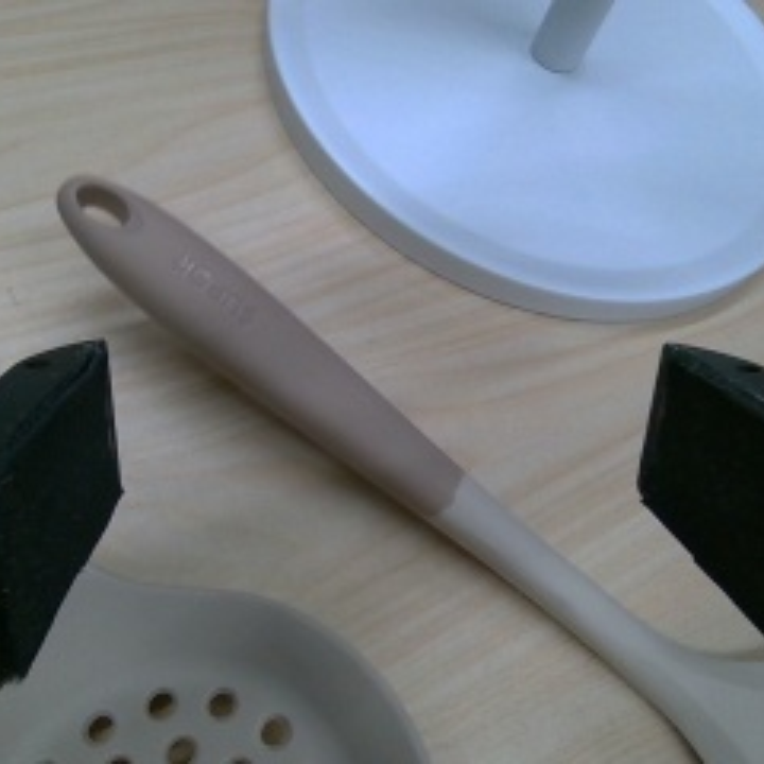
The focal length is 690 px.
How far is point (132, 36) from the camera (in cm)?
23.2
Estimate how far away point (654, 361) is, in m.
0.217
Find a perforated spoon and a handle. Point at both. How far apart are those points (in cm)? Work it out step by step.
Perforated spoon: pixel (743, 708), depth ~ 16.5 cm
Handle: pixel (167, 268), depth ~ 16.0 cm
Difference across the image ~ 17.3 cm
Depth difference = 16.5 - 16.0 = 0.5 cm
Straight-line distance = sqrt(difference across the image**2 + depth difference**2) = sqrt(17.3**2 + 0.5**2) = 17.3 cm
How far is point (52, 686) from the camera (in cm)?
14.4
